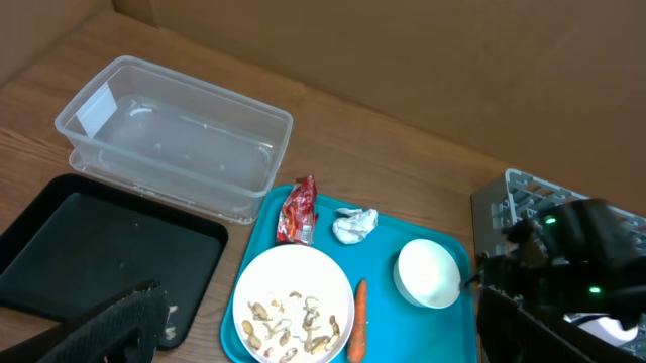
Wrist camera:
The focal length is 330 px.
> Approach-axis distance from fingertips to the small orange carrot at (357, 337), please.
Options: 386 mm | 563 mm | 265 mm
265 mm
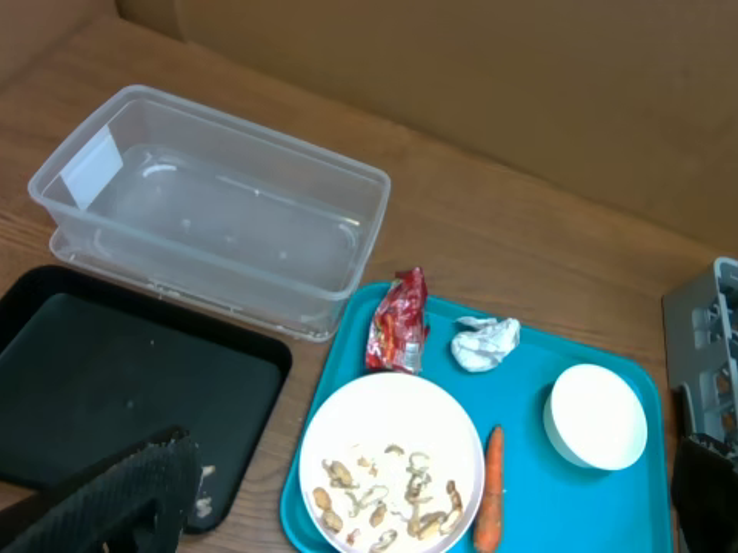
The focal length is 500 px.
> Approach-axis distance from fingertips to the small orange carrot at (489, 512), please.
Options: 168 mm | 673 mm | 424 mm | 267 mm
267 mm
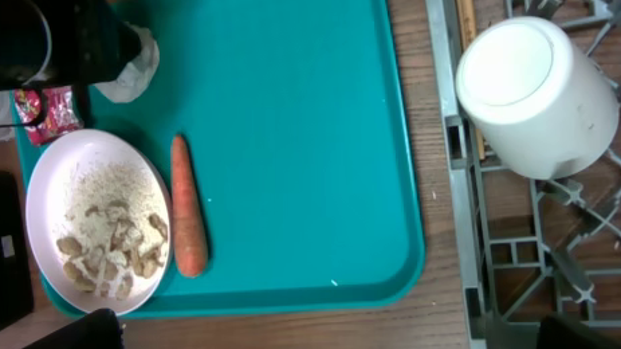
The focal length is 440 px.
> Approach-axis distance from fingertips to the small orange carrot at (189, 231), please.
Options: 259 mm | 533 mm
259 mm
